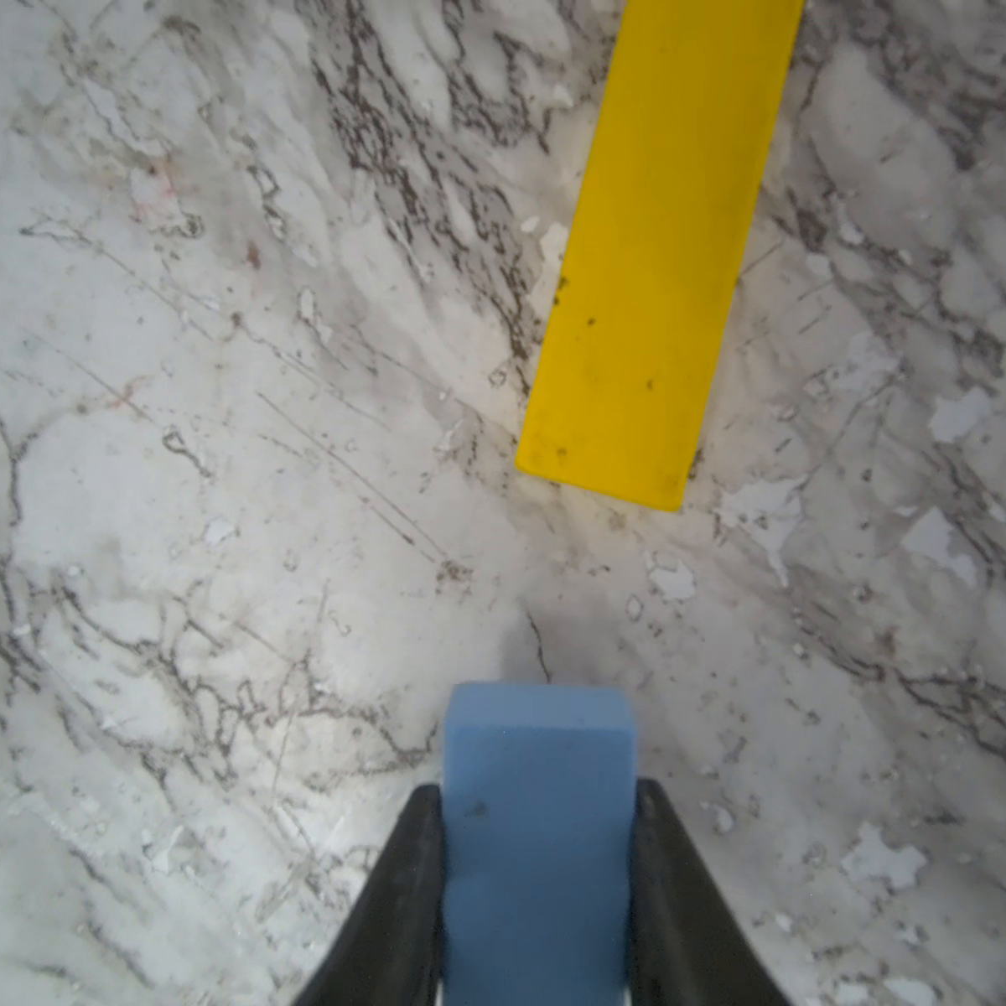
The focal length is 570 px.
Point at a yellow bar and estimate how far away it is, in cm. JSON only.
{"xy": [698, 57], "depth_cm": 9.5}
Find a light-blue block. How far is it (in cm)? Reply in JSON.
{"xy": [536, 742], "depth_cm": 8.4}
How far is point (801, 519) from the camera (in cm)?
11.2
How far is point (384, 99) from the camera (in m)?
0.110
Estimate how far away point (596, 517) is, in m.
0.111
